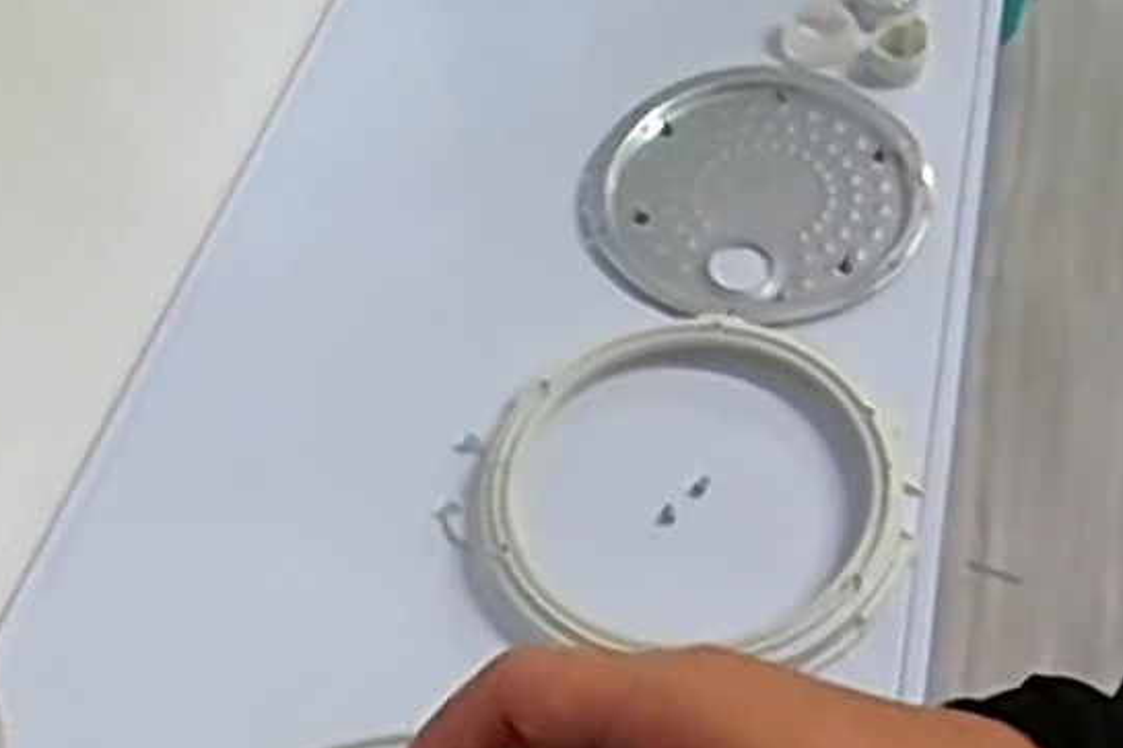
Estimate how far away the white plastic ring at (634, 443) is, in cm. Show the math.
Edge pixels: (441, 518), (918, 515)
Real size ≈ 21.6 cm
Size in pixels = √((918 - 441)² + (518 - 515)²) = 477 px
Focal length ≈ 1610 px
Distance = focal length · real size / size in pixels = 1610 · 21.6 / 477 = 72.9 cm
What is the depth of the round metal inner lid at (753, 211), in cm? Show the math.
Edge pixels: (575, 195), (932, 195)
Real size ≈ 19.3 cm
Size in pixels = 932 - 575 = 357 px
Distance = focal length · real size / size in pixels = 1610 · 19.3 / 357 = 87.0 cm
